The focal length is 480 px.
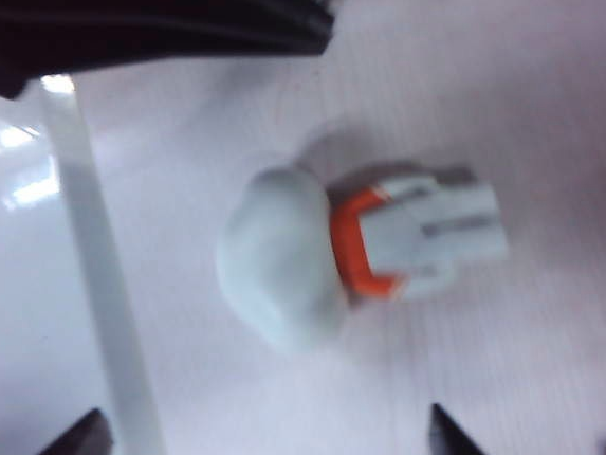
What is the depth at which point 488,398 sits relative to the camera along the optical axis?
6.02 inches

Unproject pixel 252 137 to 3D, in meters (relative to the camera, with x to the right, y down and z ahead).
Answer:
(-0.020, -0.036, 0.190)

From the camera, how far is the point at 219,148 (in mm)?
194

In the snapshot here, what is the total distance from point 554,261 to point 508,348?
0.03 metres

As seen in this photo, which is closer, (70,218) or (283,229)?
(283,229)

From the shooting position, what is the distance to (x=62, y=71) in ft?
0.43

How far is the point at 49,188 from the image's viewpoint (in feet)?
0.74

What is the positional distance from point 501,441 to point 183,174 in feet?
0.50

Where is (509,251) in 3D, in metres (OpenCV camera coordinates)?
(0.066, 0.008, 0.153)

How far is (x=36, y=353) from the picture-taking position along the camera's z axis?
22.1cm

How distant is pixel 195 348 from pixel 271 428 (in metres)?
0.04

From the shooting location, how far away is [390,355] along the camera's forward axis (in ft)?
0.54

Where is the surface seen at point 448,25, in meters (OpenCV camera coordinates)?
(0.050, -0.070, 0.165)

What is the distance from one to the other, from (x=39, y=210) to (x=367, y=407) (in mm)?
171

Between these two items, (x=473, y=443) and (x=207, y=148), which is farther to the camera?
(x=207, y=148)

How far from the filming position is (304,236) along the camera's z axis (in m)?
0.14

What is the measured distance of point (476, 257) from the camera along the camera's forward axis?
0.16 m

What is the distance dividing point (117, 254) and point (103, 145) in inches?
1.93

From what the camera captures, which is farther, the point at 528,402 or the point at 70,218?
the point at 70,218

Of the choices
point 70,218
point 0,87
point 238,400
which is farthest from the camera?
point 70,218

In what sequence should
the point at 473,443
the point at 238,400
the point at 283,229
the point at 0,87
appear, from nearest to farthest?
the point at 473,443 → the point at 0,87 → the point at 283,229 → the point at 238,400

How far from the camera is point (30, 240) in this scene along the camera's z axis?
8.95 inches
